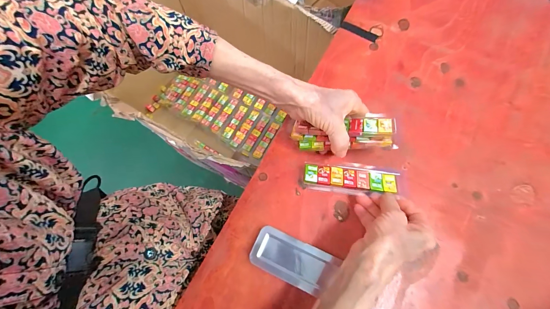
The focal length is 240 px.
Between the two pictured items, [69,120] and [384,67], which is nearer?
[384,67]

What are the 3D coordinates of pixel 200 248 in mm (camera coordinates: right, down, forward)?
(-117, 148, 374)

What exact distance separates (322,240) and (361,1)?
44.9 centimetres

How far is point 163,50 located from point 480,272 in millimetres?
450

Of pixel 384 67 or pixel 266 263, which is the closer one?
pixel 266 263

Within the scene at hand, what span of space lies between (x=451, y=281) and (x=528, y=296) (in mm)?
82

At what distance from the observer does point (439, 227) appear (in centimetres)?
30.4

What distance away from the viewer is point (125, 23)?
242 mm

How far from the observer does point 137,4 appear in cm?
24.6

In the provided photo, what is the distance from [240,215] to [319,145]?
142mm

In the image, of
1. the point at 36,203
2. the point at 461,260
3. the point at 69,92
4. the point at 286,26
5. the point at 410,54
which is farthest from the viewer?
the point at 286,26

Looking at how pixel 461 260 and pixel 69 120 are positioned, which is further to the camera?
pixel 69 120

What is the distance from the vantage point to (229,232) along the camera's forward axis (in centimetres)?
30.9

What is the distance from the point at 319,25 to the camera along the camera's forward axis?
0.518 m

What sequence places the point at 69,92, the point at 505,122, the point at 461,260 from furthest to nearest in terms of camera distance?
the point at 505,122 → the point at 461,260 → the point at 69,92

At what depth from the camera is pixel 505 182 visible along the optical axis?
319mm

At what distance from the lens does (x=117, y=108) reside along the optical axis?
46.8 centimetres

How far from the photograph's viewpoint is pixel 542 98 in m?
0.363

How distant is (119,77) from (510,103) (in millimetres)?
550

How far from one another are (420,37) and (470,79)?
11.0 centimetres

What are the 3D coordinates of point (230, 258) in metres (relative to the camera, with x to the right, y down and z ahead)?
(-0.056, 0.131, 0.298)

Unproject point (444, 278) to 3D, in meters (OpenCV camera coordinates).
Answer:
(0.202, 0.148, 0.282)

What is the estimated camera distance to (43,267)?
0.693 ft
